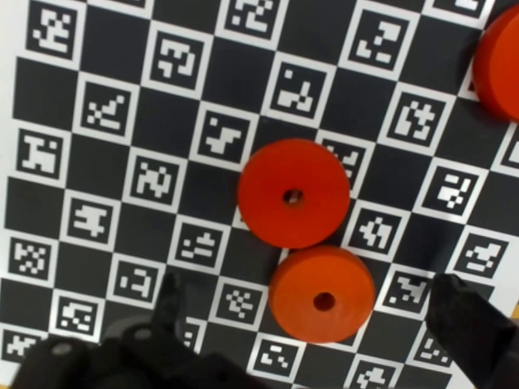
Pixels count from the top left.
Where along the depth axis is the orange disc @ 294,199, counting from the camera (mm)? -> Roughly 156 mm.
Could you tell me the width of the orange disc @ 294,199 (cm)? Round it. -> Roughly 4 cm.
